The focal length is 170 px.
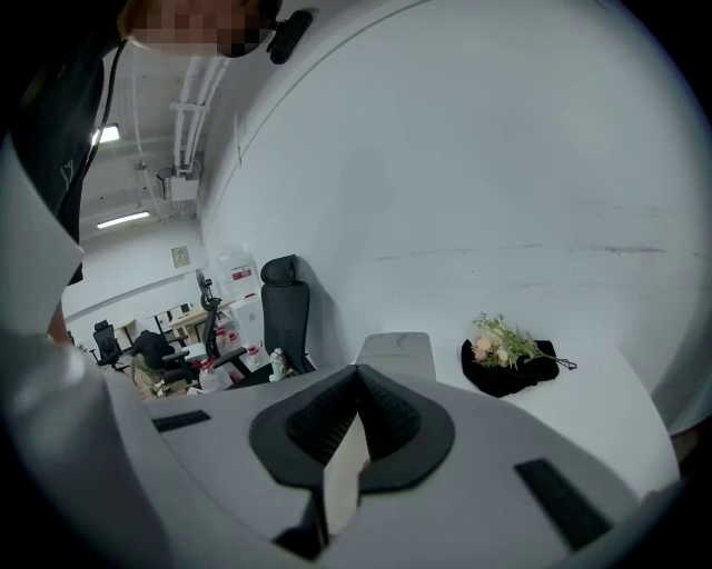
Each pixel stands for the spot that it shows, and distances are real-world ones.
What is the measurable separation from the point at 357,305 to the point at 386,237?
1.127 ft

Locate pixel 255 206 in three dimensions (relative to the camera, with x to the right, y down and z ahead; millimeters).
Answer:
(-830, -650, 1197)

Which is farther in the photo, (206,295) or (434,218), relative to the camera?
(206,295)

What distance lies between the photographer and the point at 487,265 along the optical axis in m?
0.416

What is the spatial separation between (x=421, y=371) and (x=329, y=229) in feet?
2.220

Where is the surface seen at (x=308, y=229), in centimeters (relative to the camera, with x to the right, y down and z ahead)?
(-24.9, -29.3, 85.3)

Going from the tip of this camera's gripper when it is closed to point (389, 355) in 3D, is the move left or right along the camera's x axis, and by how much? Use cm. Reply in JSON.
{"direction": "right", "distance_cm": 10.1}

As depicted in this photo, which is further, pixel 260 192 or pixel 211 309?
pixel 211 309

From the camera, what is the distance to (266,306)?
1.130 metres

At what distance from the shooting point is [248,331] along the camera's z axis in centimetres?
142.9

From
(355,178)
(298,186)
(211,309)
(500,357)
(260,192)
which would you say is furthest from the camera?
(211,309)

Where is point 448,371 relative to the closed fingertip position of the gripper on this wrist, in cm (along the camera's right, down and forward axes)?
(28.3, 20.6, 31.9)

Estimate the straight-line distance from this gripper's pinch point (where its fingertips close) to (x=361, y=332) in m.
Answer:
0.737

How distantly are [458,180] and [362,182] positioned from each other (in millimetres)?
349

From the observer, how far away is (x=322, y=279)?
895 mm

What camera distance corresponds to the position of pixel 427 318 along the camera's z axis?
0.580m

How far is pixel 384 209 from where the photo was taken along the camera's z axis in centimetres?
57.0

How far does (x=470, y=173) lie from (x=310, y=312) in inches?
41.56

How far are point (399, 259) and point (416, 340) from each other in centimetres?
28.5

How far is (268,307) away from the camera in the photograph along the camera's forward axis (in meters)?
1.110

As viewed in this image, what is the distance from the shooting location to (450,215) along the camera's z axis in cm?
44.5

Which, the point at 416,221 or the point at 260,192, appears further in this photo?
the point at 260,192

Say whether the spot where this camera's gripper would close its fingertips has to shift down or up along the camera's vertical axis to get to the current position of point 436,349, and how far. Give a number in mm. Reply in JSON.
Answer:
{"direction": "down", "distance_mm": 183}

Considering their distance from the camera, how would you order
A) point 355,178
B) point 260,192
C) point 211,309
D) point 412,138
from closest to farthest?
1. point 412,138
2. point 355,178
3. point 260,192
4. point 211,309

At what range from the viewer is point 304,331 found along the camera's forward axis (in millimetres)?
868

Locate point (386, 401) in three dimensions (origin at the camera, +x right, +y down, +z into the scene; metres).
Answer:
(0.015, 0.058, 0.072)

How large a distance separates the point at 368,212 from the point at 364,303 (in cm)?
39.1
